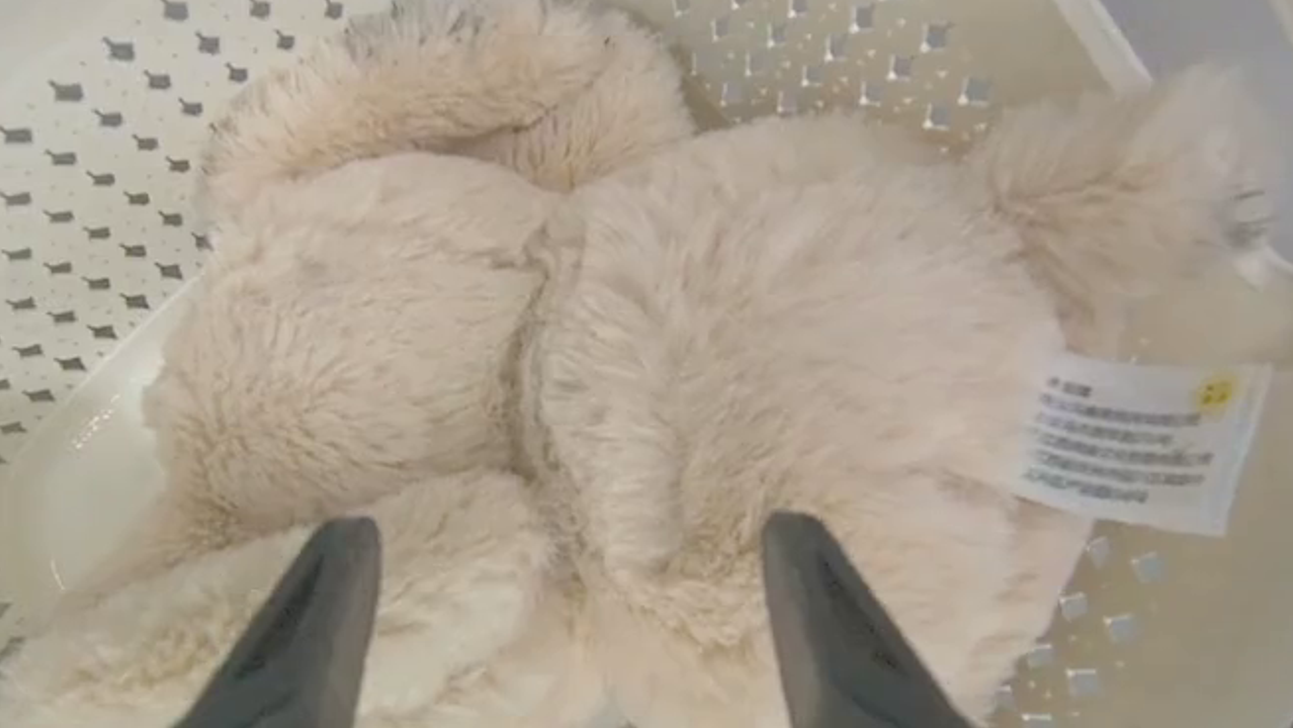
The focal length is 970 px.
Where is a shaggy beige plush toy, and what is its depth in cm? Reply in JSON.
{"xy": [677, 390], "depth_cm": 16.4}
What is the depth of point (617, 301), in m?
0.169
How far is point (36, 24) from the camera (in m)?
0.161
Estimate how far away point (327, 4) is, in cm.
19.8
